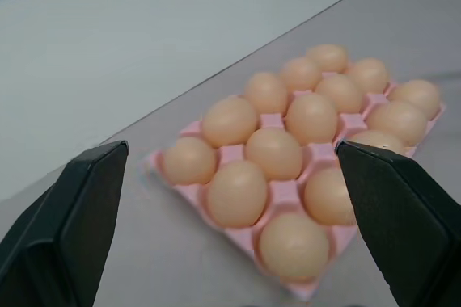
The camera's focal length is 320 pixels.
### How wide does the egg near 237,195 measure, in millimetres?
37

